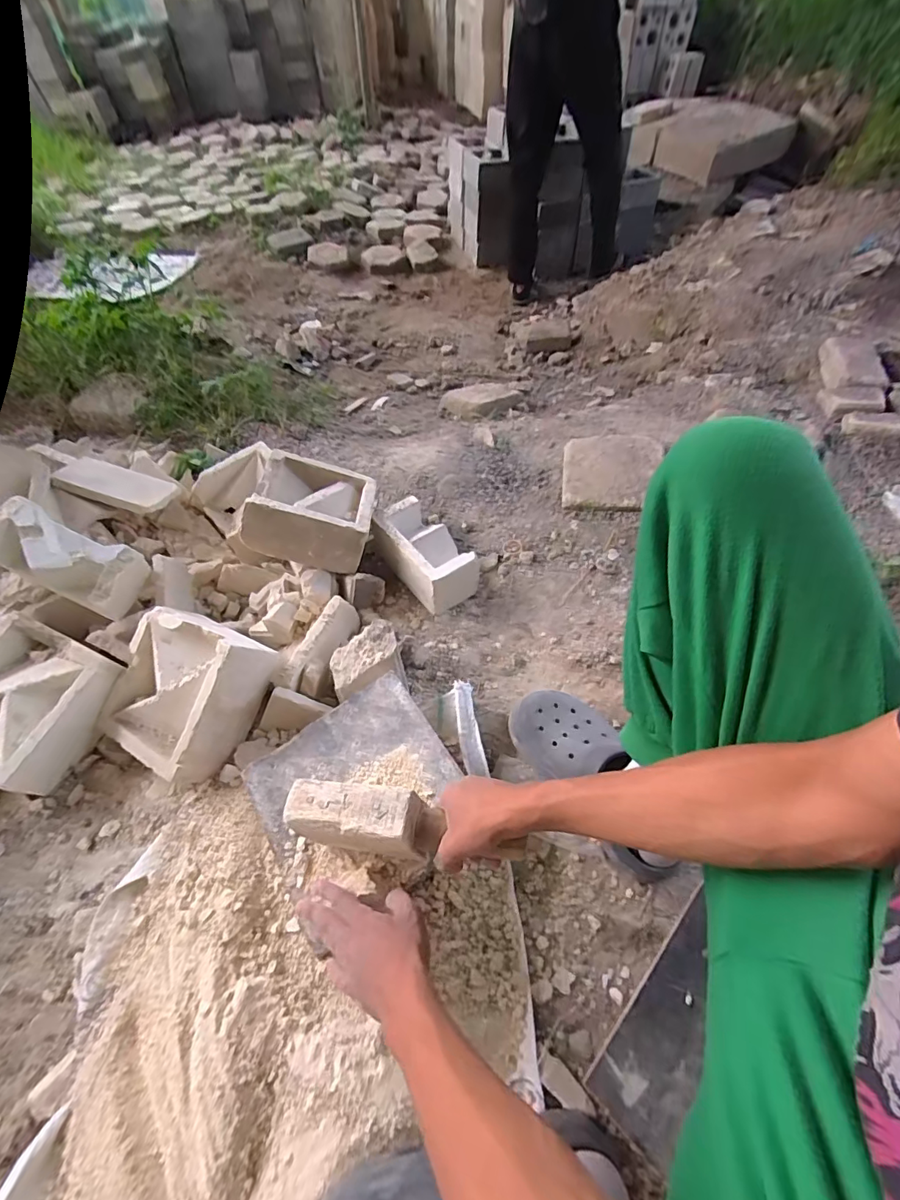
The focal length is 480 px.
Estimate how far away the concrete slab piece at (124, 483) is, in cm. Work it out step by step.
Edges: (57, 470), (171, 502)
True size: about 22.9 cm
Apparent size = sqrt((171 - 57)^2 + (502 - 470)^2) = 118 px
Depth = focal length * true size / apparent size = 480 * 22.9 / 118 = 93.2 cm
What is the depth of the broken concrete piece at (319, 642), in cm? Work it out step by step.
Edges: (343, 598), (303, 694)
True size: about 16.7 cm
Apparent size = sqrt((343 - 303)^2 + (694 - 598)^2) = 104 px
Depth = focal length * true size / apparent size = 480 * 16.7 / 104 = 77.1 cm
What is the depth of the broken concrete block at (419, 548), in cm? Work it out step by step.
Edges: (386, 509), (467, 600)
True size: about 22.5 cm
Apparent size = sqrt((467 - 386)^2 + (600 - 509)^2) = 122 px
Depth = focal length * true size / apparent size = 480 * 22.5 / 122 = 88.5 cm
